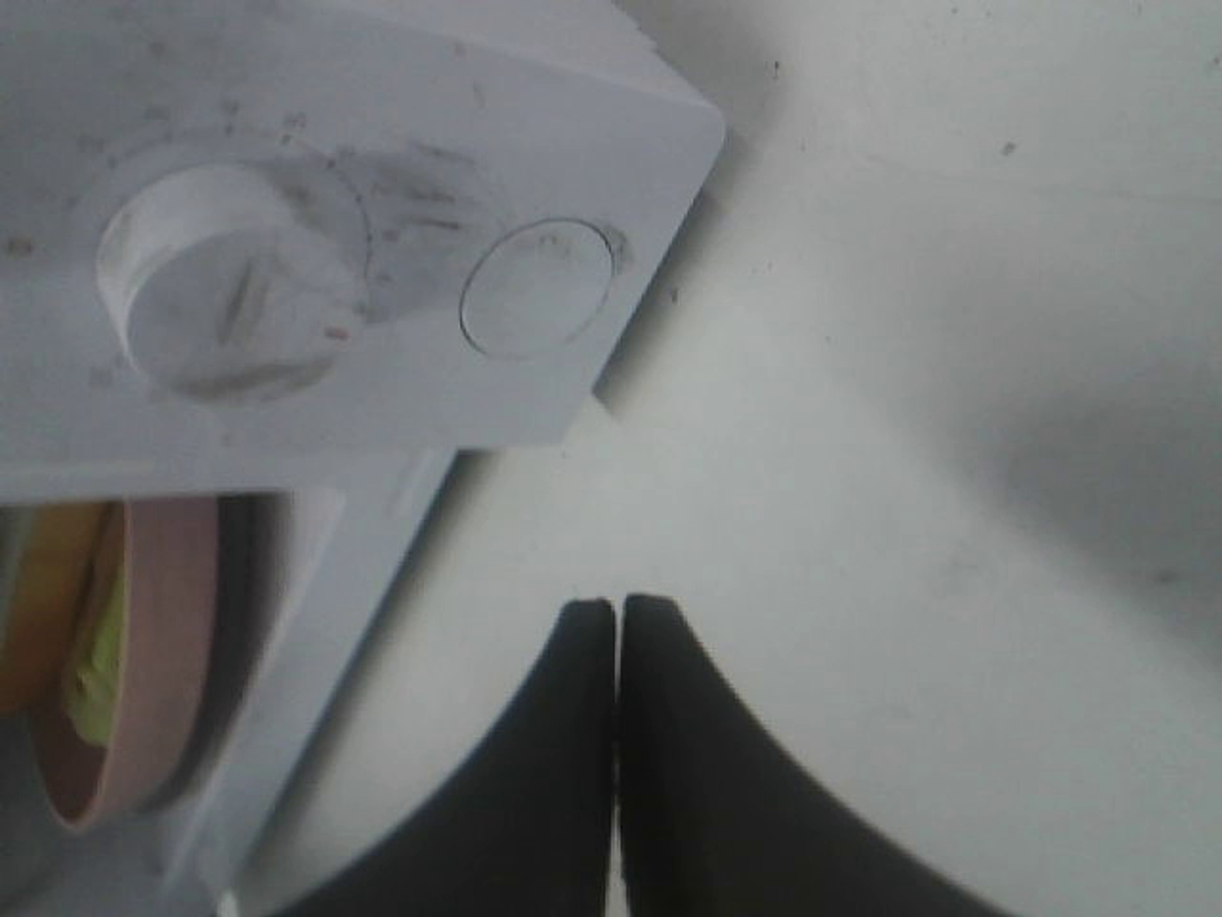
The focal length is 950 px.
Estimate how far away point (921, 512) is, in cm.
18.2
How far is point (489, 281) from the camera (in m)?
0.190
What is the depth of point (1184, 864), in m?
0.147
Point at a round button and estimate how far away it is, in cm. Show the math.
Pixel: (541, 291)
Endpoints: (477, 349), (596, 230)
Apparent size = √((596 − 477)² + (349 − 230)²) = 168 px
Real size ≈ 3.5 cm
Distance = focal length × real size ÷ apparent size = 950 × 3.5 ÷ 168 = 19.8 cm
